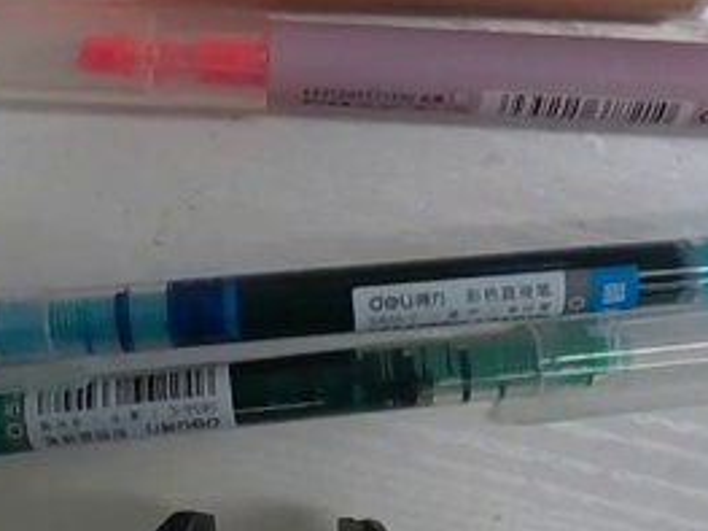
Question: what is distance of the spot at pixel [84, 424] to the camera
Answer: 5.8 in

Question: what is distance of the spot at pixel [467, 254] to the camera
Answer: 6.1 in

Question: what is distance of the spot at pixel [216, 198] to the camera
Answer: 6.1 in

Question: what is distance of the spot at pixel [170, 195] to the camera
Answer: 6.1 in

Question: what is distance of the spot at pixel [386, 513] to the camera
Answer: 6.2 in

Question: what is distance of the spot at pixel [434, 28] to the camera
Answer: 5.8 in

